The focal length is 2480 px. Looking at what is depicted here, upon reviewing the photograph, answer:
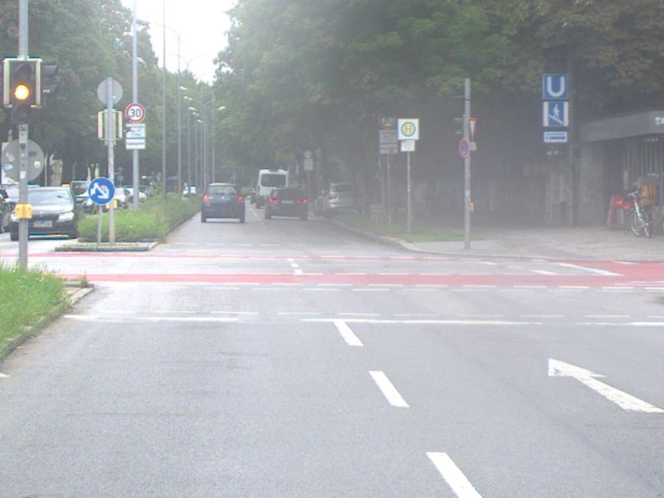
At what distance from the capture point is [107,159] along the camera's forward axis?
176 ft

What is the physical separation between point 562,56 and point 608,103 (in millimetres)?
2027

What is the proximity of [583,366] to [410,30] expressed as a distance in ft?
165

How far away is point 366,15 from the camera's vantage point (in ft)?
233

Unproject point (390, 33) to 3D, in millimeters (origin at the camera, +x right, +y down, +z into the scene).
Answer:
(1677, -6125, 71084)

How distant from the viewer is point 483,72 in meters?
70.9

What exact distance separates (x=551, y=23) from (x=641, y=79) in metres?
3.44

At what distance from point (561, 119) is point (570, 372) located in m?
59.1

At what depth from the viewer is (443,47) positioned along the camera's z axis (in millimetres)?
71066

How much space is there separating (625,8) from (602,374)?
51189 millimetres

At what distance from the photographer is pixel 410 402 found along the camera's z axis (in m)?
17.3

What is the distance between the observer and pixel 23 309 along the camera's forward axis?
21953 millimetres

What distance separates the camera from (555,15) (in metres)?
72.8

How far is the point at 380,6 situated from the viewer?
7072 cm

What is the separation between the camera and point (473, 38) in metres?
70.6

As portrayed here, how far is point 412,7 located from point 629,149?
7492 mm

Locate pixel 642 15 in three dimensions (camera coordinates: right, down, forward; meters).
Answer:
(8.74, -6.53, 70.17)

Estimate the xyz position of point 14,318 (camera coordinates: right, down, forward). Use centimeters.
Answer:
(-274, 60, 2135)
